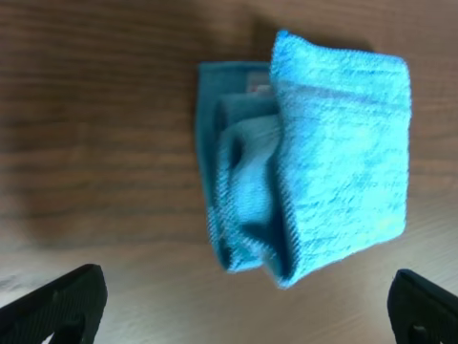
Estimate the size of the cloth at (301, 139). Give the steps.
Physical span ≈ 12.9 cm
Opposite edges: (296, 281), (306, 41)
Apparent span = √((306 − 296)² + (281 − 41)²) = 240 px
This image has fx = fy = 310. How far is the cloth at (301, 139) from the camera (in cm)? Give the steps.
Depth = focal length × physical span ÷ apparent span = 310 × 12.9 ÷ 240 = 16.7 cm
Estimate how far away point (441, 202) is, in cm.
29.3
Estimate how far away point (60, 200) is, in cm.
14.9
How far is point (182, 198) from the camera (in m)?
0.18
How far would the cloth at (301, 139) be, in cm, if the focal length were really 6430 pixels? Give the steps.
Depth = focal length × physical span ÷ apparent span = 6430 × 12.9 ÷ 240 = 345.6 cm
